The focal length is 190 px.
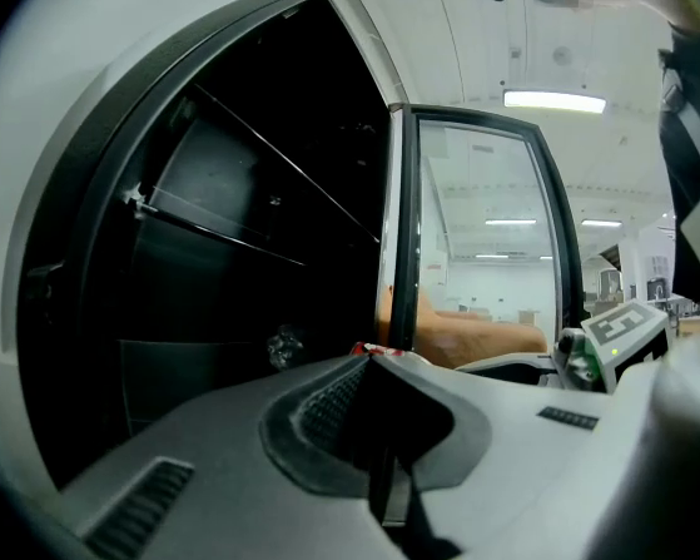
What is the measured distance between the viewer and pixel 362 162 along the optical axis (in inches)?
14.72

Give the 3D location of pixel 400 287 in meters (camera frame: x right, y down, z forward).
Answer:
(0.081, 0.013, 0.298)

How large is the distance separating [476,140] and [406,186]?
0.847 feet

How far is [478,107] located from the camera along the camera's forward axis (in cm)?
129.2

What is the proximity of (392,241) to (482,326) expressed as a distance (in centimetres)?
24.7

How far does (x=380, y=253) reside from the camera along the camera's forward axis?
330mm

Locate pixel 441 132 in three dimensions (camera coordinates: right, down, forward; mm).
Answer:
(223, -366, 356)

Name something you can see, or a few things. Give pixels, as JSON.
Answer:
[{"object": "fridge door", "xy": [488, 233]}]

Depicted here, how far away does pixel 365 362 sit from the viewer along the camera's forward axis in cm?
10.3

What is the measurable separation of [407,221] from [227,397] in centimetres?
32.6

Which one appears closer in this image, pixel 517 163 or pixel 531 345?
pixel 531 345

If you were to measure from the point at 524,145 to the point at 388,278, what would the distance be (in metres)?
0.509

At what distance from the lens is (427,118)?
35.1cm

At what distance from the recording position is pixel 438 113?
1.109ft

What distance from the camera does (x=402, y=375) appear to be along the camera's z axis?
3.34 inches

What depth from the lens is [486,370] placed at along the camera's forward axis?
6.16 inches

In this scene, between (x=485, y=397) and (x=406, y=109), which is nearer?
(x=485, y=397)

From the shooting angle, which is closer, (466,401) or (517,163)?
(466,401)
